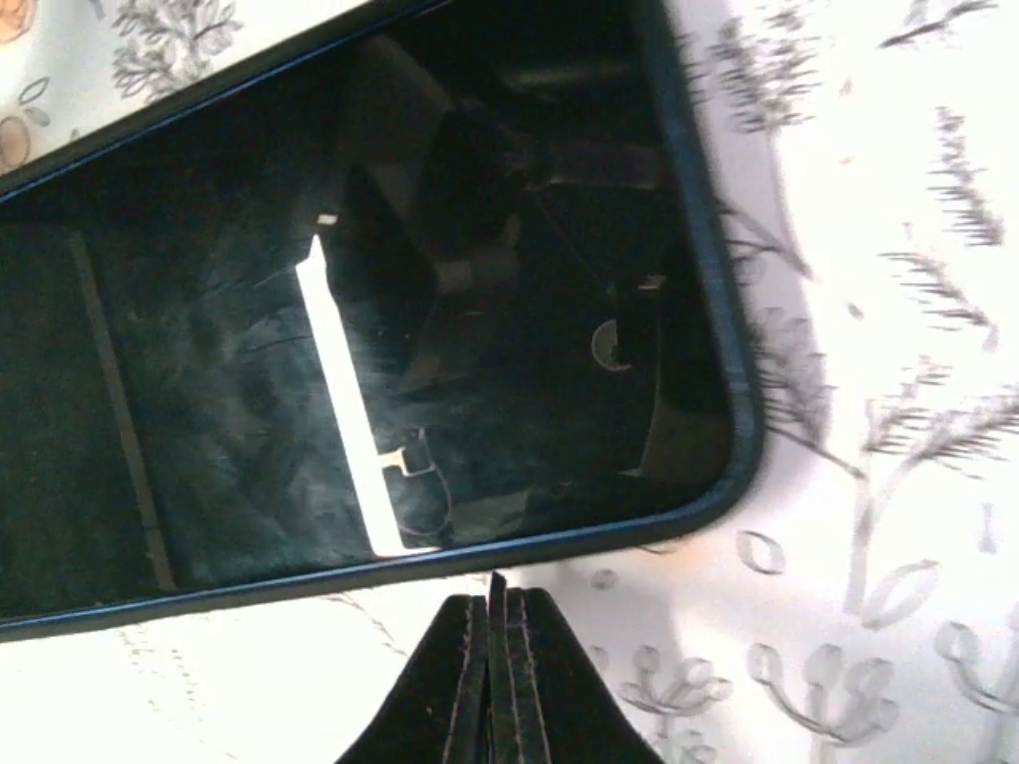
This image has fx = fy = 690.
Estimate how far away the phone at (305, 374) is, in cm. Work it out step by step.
Real size ≈ 8.5 cm
Edge pixels: (250, 61), (343, 587)
Apparent size = √((343 − 250)² + (587 − 61)²) = 534 px
Depth = focal length × real size / apparent size = 690 × 8.5 / 534 = 11.0 cm
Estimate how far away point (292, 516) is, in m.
0.113
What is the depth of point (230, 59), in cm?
10.8
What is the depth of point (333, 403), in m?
0.108
